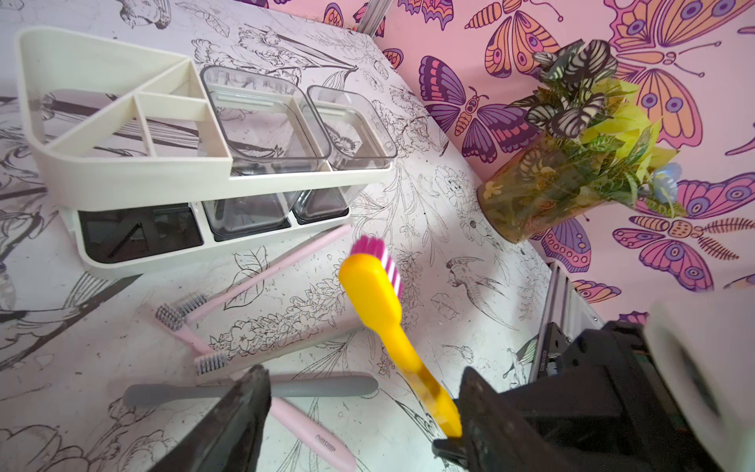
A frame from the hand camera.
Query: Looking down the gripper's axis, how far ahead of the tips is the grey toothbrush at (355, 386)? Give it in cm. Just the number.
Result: 8.8
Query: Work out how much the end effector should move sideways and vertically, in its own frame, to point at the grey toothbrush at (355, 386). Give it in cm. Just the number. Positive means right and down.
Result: [-0.9, 13.0]
